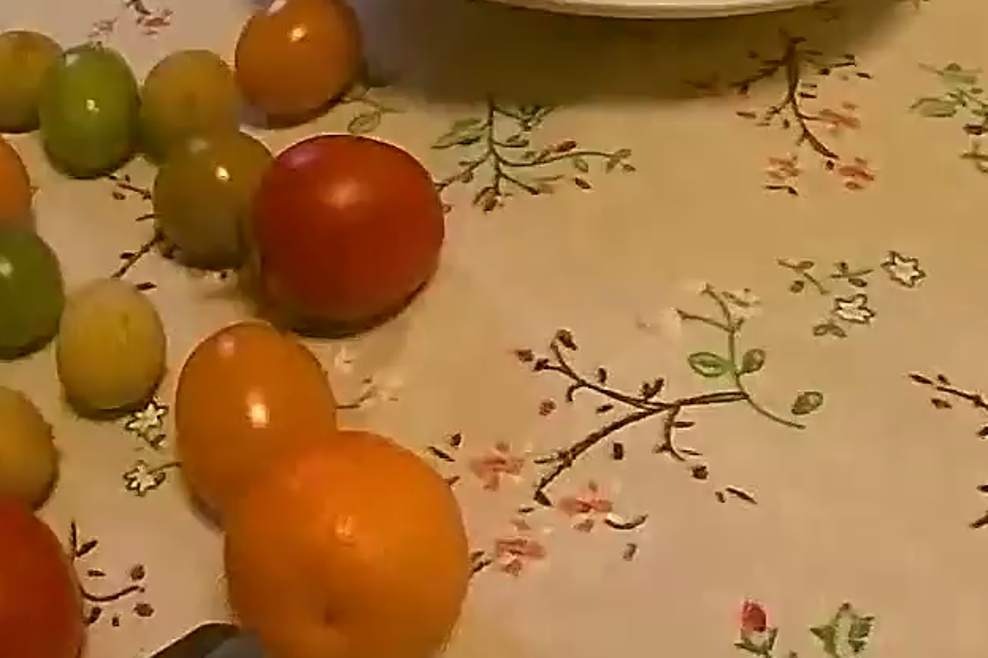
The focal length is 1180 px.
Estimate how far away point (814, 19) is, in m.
0.312
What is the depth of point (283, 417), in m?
0.206
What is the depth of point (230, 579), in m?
0.187
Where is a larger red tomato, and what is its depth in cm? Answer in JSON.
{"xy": [348, 214], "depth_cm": 22.7}
